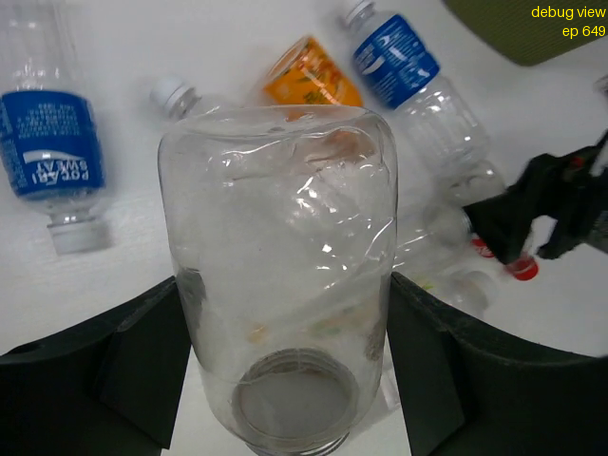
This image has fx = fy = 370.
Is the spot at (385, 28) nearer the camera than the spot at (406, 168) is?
Yes
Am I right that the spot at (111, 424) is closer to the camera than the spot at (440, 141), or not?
Yes
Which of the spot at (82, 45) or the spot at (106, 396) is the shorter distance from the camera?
The spot at (106, 396)
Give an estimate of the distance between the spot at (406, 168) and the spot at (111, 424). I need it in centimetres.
Approx. 38.4 centimeters
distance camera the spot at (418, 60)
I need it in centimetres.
Approx. 35.0 centimeters
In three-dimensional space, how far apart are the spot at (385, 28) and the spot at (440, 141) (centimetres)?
Approx. 14.1 centimeters
